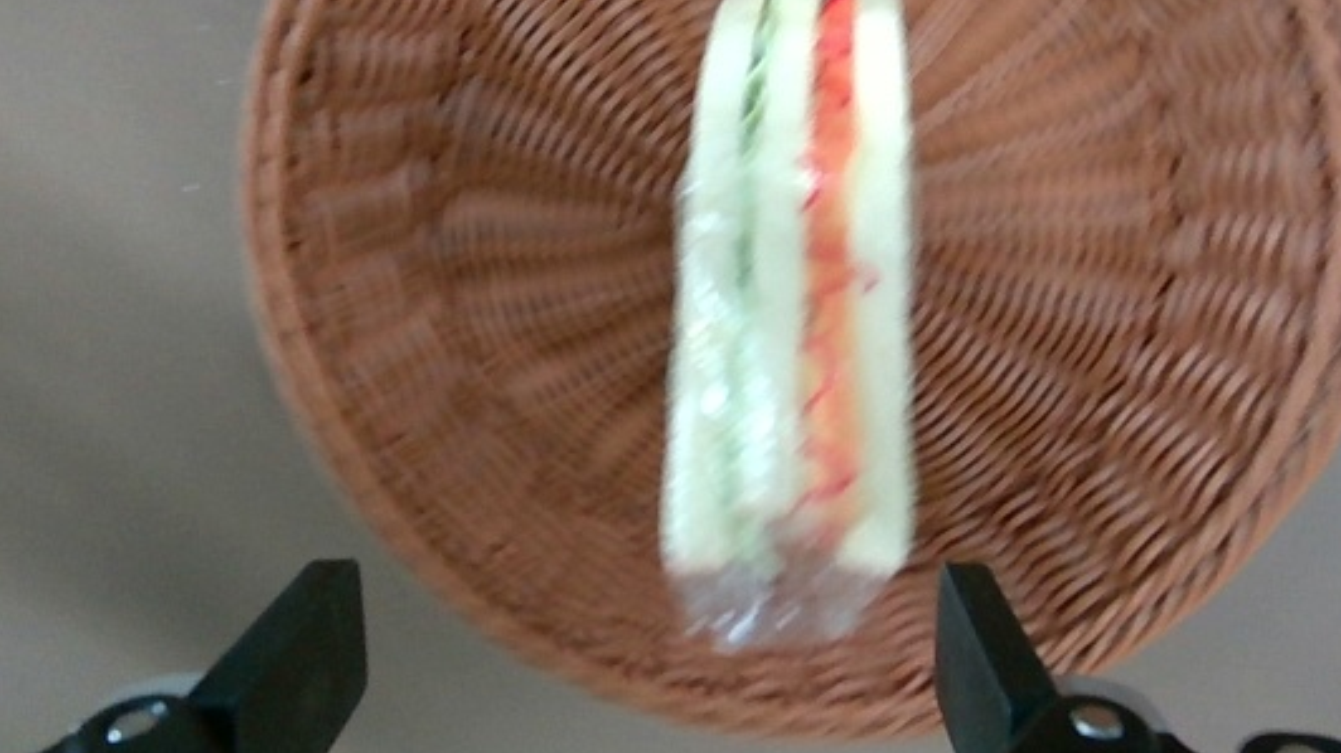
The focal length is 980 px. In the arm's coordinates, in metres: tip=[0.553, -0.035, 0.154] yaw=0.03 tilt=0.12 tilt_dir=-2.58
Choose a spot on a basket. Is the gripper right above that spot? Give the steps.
Basket: pixel (1158, 132)
Spot straight below the gripper: (687, 485)
Gap right in the image ≈ 0.120 m
Gap up in the image ≈ 0.060 m
Image right, in the arm's axes = (cos(yaw), sin(yaw)) = (cos(0.03), sin(0.03)) = (1.000, 0.030)
Image up, in the arm's axes = (-sin(yaw), cos(yaw)) = (-0.030, 1.000)
Move = gap right · image right + gap up · image up = 0.120 · (1.000, 0.030) + 0.060 · (-0.030, 1.000) = (0.118, 0.064) m
Goal = tip + move = (0.553, -0.035) + (0.118, 0.064) = (0.671, 0.029) m
Distance to move = √(0.118² + 0.064²) = 0.134 m
Lined up (within 0.02 m)? 0.134 ≥ 0.02, so no
